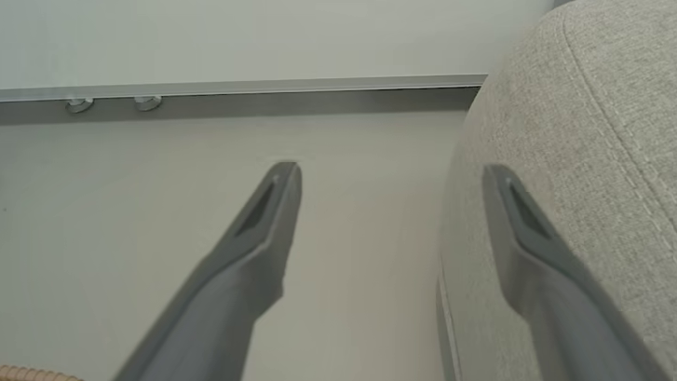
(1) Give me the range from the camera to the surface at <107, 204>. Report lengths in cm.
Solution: 58.9
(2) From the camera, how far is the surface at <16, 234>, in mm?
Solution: 572
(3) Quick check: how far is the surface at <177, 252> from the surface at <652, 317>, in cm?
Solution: 49.0
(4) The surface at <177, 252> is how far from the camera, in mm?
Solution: 540
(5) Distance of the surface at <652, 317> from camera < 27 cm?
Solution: Yes.
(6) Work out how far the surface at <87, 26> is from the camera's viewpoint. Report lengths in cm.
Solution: 53.7
